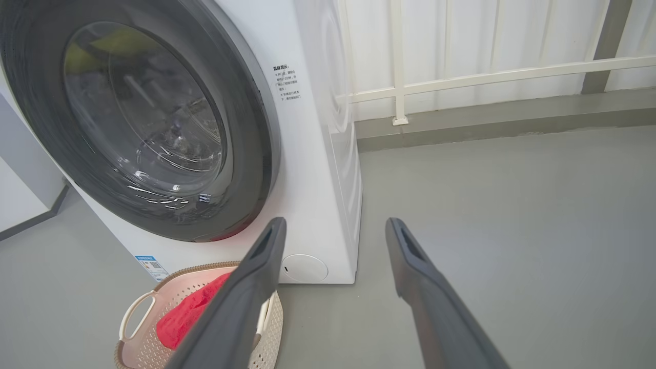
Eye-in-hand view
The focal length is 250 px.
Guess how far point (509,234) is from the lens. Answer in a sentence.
Its depth is about 23.5 inches.

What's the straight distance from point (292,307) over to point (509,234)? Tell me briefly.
Roughly 21.3 inches in a straight line.

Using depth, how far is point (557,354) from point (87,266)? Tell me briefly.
~49.7 inches

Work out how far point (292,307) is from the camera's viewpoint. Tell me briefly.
Roughly 21.9 inches from the viewpoint.

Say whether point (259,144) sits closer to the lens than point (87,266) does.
yes

